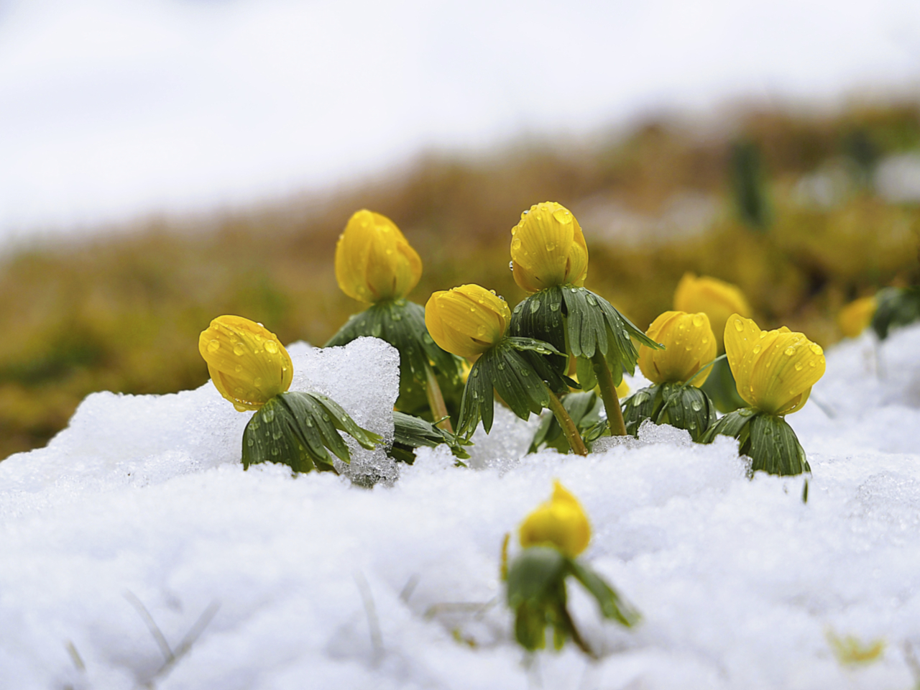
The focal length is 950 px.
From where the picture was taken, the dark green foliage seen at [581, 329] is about eighteen centimetres away.
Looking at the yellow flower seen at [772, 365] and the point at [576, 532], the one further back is the yellow flower seen at [772, 365].
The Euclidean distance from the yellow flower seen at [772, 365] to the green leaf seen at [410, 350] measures eight centimetres.
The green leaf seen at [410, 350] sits twenty-one centimetres from the camera.
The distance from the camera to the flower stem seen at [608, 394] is nineteen centimetres.
